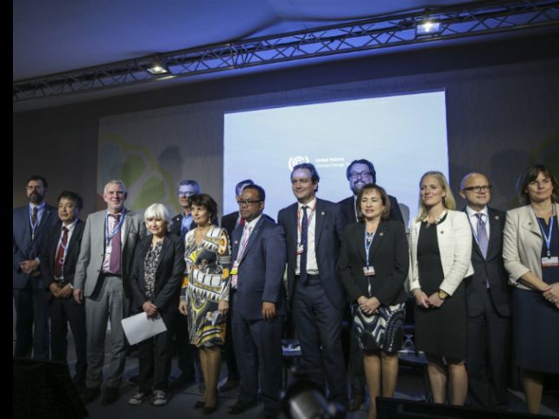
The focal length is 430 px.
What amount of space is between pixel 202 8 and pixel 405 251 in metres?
3.14

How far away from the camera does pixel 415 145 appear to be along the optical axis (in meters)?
4.79

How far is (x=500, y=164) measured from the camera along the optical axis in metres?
4.75

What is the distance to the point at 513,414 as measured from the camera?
122 cm

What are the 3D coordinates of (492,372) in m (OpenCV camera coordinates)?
(1.48, 1.14, 2.95)

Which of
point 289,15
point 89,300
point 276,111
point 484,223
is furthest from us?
point 276,111

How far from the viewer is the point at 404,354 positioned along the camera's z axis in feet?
11.6

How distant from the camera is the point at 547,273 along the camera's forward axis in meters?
2.61

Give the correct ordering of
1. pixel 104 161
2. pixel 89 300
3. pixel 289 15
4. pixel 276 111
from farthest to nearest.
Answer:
pixel 104 161, pixel 276 111, pixel 289 15, pixel 89 300

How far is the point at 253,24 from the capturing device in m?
4.63

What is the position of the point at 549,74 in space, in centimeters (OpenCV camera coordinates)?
(296, -147, 460)

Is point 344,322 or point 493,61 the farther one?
point 493,61

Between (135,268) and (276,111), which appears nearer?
(135,268)

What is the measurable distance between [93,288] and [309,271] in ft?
6.06

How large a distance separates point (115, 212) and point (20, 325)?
153cm

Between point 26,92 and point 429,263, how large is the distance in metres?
6.56

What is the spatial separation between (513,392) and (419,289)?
5.24ft

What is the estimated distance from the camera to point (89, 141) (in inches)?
277

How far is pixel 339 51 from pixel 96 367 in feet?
12.8

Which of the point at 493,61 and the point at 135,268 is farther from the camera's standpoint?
the point at 493,61

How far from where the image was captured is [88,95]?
688 centimetres

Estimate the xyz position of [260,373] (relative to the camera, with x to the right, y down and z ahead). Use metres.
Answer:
(-0.13, 1.17, 3.05)

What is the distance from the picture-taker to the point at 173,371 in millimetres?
4283
